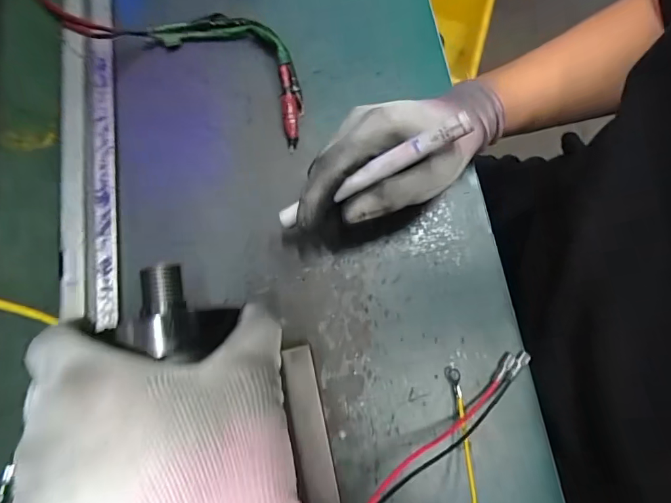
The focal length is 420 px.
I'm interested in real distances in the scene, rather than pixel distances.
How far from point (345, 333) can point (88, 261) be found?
0.688 ft

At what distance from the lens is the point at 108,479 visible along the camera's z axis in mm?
140

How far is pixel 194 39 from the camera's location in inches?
14.76

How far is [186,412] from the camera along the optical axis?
0.516 feet

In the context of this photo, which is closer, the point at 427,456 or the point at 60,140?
the point at 427,456

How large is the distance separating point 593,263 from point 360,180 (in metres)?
0.21

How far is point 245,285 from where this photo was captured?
34.0 cm

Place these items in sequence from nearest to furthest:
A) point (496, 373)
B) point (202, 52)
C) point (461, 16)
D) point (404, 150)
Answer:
point (404, 150) < point (496, 373) < point (202, 52) < point (461, 16)

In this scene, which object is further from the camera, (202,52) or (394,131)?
(202,52)

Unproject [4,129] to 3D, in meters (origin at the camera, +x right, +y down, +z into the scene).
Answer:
(-0.286, -0.106, 0.358)

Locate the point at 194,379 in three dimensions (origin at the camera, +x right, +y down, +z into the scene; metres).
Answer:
(-0.056, 0.050, 0.171)

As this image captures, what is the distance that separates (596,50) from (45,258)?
469 mm

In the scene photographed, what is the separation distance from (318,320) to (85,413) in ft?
0.65

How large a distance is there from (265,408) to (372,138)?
0.584ft

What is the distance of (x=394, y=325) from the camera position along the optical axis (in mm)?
332

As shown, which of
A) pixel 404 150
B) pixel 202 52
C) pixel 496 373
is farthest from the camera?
pixel 202 52

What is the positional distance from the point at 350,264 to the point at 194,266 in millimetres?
125

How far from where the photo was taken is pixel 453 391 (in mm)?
325

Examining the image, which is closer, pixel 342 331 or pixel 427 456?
pixel 427 456

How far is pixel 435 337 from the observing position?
332mm

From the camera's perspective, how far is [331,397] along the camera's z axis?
322mm

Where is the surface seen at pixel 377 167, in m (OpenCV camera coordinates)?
(0.028, -0.056, 0.278)

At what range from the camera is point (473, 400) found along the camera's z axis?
0.32 m
